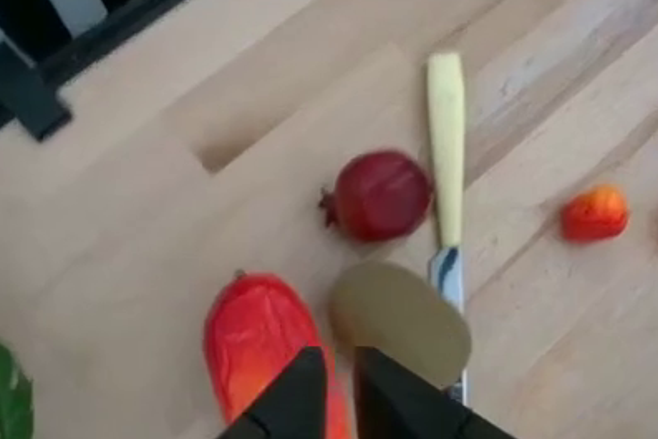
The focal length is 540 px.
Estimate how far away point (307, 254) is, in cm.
28.1
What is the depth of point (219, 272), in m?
0.276
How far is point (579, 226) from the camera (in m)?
0.281
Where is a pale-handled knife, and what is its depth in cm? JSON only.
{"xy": [445, 125], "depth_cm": 28.4}
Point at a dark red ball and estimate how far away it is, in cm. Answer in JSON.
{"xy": [382, 197], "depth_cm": 24.5}
